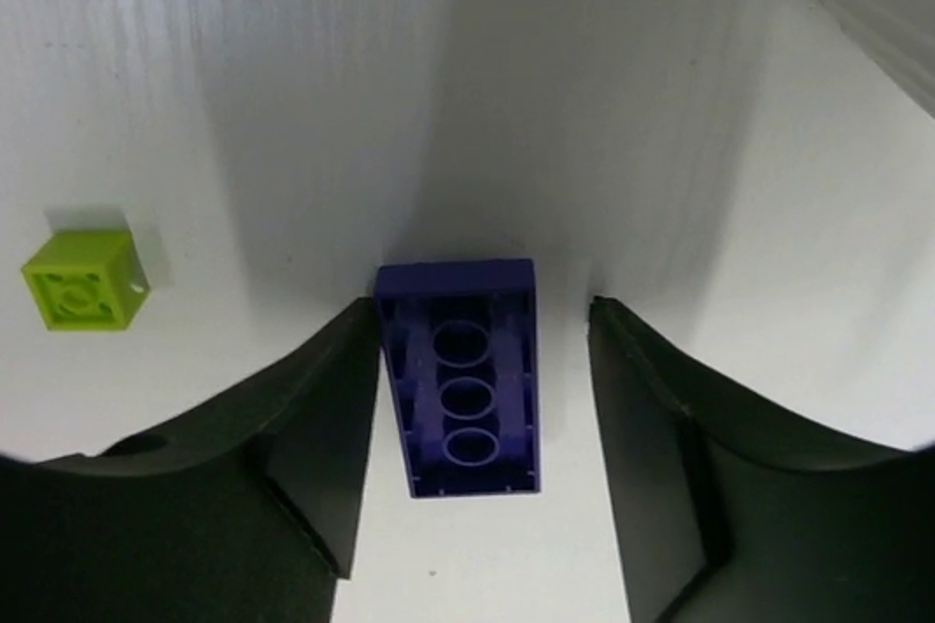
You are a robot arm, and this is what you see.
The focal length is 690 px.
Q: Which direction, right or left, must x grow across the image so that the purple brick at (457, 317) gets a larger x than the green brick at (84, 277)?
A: Right
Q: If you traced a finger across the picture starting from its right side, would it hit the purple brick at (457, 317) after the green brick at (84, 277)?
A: No
